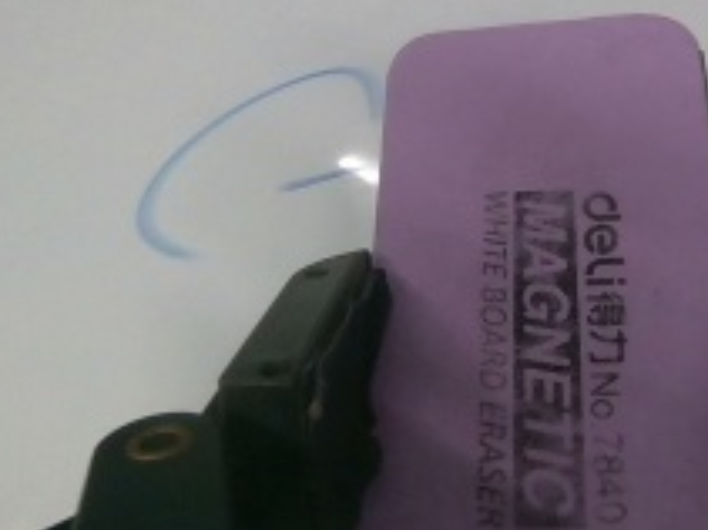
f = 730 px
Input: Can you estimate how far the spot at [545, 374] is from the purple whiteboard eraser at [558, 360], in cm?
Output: 0.2 centimeters
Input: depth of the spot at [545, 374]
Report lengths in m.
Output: 0.080 meters
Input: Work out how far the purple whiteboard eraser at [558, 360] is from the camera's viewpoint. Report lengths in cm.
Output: 8.0 centimeters
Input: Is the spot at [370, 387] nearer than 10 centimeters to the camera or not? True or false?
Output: true
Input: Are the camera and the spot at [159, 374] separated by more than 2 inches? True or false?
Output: true
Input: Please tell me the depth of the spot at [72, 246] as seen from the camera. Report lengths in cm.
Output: 15.8 centimeters
